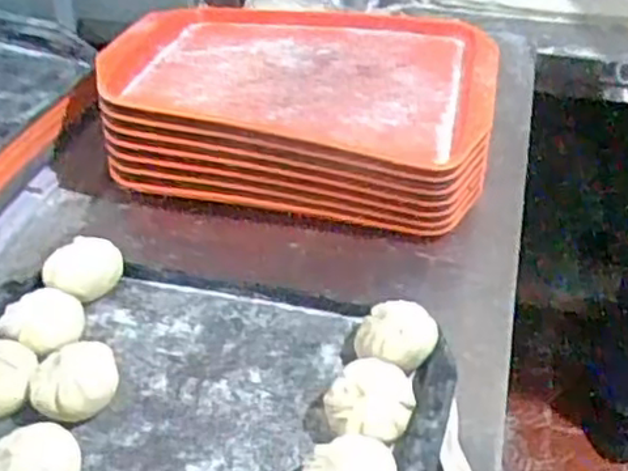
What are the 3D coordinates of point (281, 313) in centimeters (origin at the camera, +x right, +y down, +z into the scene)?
(-2.9, 7.2, 75.8)

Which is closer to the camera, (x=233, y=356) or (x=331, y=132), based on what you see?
(x=233, y=356)

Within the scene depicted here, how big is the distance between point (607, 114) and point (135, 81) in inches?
29.19

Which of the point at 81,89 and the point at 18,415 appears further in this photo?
the point at 81,89

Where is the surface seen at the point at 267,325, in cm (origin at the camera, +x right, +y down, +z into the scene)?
(-4.2, 8.1, 75.0)

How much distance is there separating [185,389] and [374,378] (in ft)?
0.537

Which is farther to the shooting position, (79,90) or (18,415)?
(79,90)

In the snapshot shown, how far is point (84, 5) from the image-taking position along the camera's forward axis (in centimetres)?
106.2

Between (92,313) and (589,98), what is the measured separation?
845mm

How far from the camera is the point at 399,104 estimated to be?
0.890m

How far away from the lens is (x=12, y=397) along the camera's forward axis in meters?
0.658

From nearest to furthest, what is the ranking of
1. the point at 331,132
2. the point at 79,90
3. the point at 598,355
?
the point at 331,132, the point at 79,90, the point at 598,355

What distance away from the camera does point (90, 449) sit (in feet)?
2.138

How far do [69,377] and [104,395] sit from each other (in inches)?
1.21

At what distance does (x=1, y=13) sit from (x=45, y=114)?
227mm

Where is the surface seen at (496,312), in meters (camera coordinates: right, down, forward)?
(0.171, 0.072, 0.761)

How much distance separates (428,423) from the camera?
627 millimetres

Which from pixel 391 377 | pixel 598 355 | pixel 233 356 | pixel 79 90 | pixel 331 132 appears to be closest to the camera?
pixel 391 377

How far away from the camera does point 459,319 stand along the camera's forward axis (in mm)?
760

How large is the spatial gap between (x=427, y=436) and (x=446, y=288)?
8.32 inches

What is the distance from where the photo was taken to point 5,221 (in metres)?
0.867

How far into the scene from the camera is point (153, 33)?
952 millimetres

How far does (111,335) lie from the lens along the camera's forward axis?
74.7 centimetres
